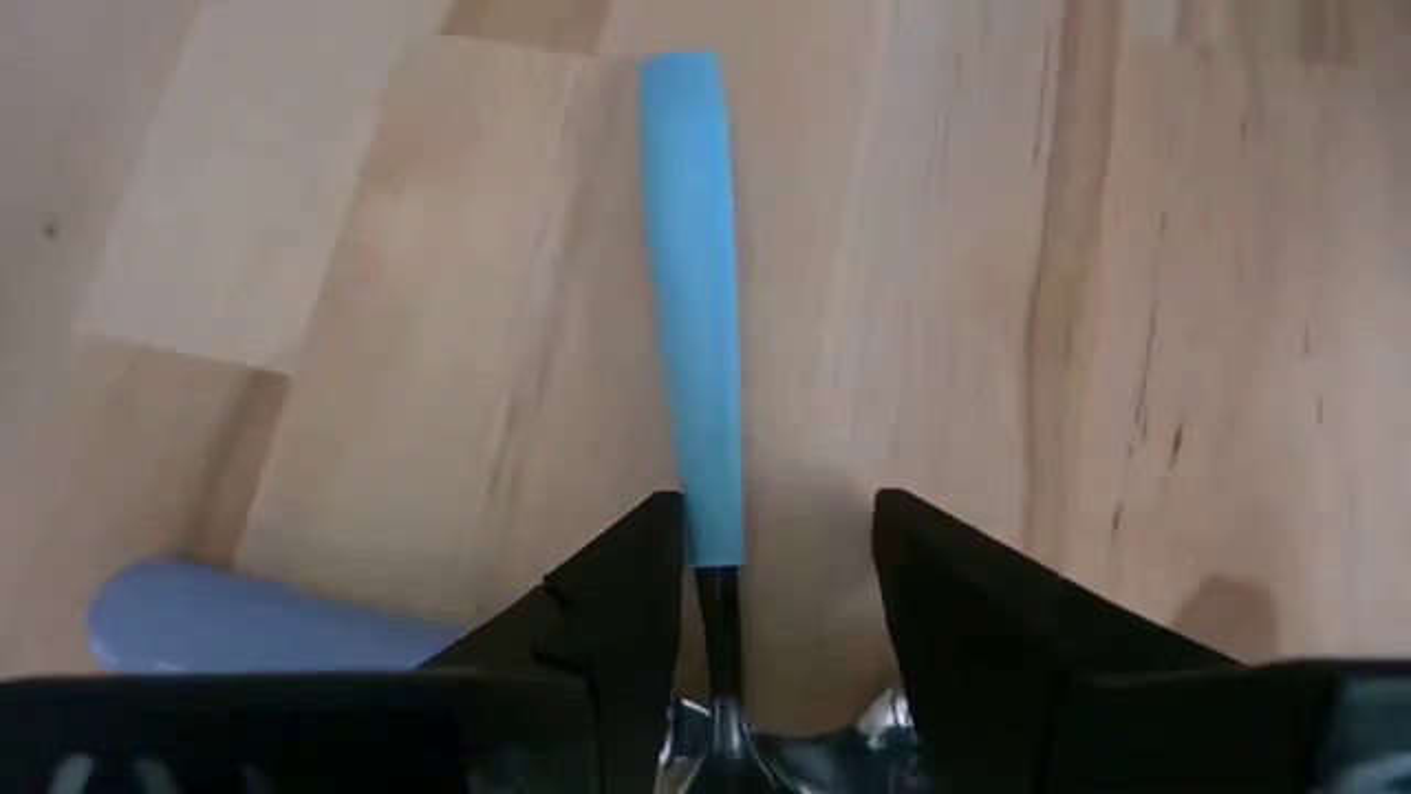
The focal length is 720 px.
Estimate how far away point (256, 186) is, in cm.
12.8
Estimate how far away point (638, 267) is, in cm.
12.1
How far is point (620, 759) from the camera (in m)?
0.065
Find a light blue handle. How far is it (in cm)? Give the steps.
Position in the image: (688, 186)
Edge pixels: (679, 53), (711, 566)
Size in the image = √((711 − 679)² + (566 − 53)²) = 514 px
Actual size ≈ 8.3 cm
Depth = focal length × actual size ÷ size in the image = 720 × 8.3 ÷ 514 = 11.6 cm
